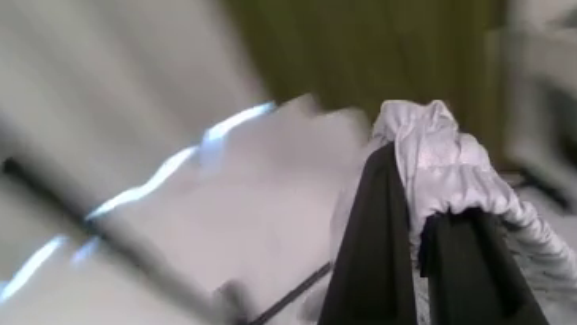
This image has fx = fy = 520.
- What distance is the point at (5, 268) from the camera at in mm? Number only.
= 1465
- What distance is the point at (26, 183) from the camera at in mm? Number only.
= 586
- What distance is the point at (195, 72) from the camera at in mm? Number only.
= 1418
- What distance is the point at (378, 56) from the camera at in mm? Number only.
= 679
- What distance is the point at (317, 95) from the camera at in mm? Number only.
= 807
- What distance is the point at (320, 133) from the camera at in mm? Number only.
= 1458
